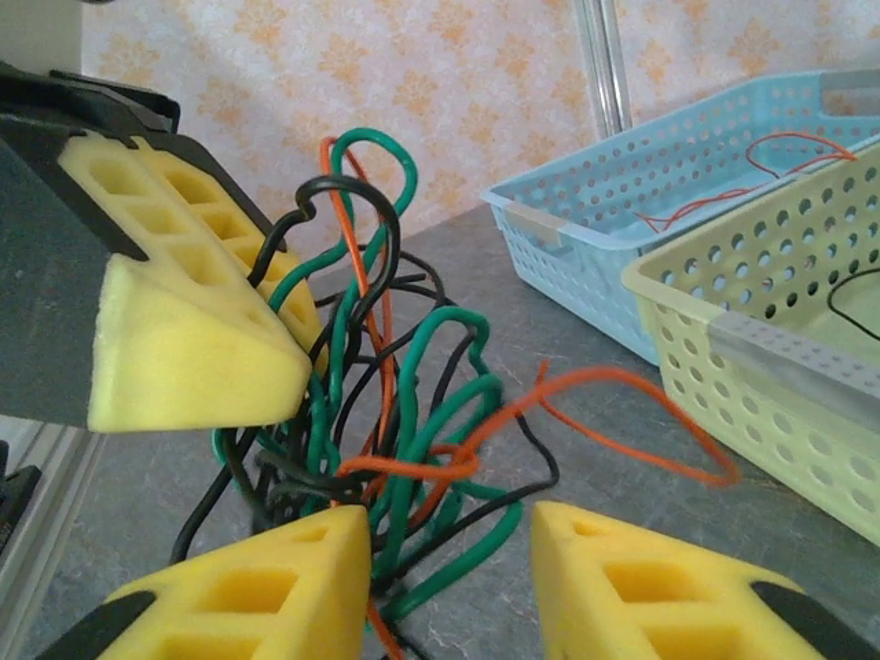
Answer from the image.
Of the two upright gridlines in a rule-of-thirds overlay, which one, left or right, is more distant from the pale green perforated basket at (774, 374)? left
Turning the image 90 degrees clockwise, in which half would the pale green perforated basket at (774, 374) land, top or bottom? bottom
